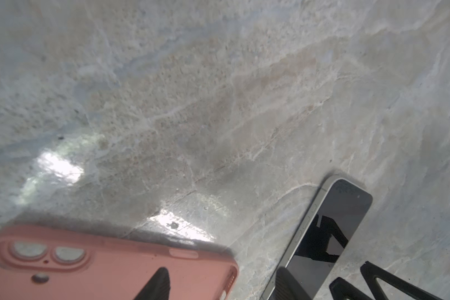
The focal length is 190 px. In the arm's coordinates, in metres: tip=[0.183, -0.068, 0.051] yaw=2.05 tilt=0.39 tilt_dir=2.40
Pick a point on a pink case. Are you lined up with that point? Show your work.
Pink case: at (91, 287)
Where the gripper would land: (197, 224)
Gap right in the image ≈ -0.069 m
Gap up in the image ≈ -0.023 m
Image right, in the arm's axes = (cos(yaw), sin(yaw)) = (cos(2.05), sin(2.05)) = (-0.461, 0.887)
Image up, in the arm's axes = (-sin(yaw), cos(yaw)) = (-0.887, -0.461)
Move = gap right * image right + gap up * image up = -0.069 * (-0.461, 0.887) + (-0.023) * (-0.887, -0.461) = (0.052, -0.051) m
Target = tip + move = (0.183, -0.068) + (0.052, -0.051) = (0.235, -0.119) m
Length of the move = sqrt(0.052^2 + (-0.051)^2) = 0.073 m
Lined up (within 0.02 m)? 0.073 >= 0.02, so no
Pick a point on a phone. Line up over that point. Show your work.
Phone: at (342, 202)
Where the gripper would land: (197, 224)
Gap right in the image ≈ 0.136 m
Gap up in the image ≈ -0.005 m, ignoring height (the point only appears above the landing spot because of the viewpoint)
Image right, in the arm's axes = (cos(yaw), sin(yaw)) = (cos(2.05), sin(2.05)) = (-0.461, 0.887)
Image up, in the arm's axes = (-sin(yaw), cos(yaw)) = (-0.887, -0.461)
Move = gap right * image right + gap up * image up = 0.136 * (-0.461, 0.887) + (-0.005) * (-0.887, -0.461) = (-0.058, 0.123) m
Target = tip + move = (0.183, -0.068) + (-0.058, 0.123) = (0.125, 0.055) m
Length of the move = sqrt((-0.058)^2 + 0.123^2) = 0.136 m
Lined up to begin with (within 0.02 m)? 0.136 >= 0.02, so no
